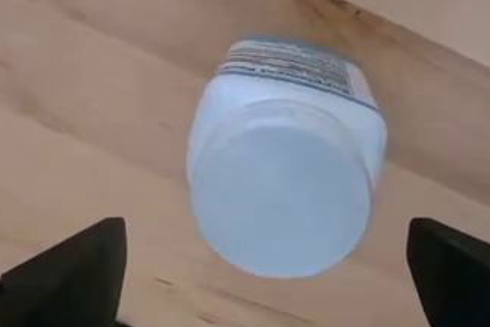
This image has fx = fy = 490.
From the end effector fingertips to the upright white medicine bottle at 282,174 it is 2.2cm.
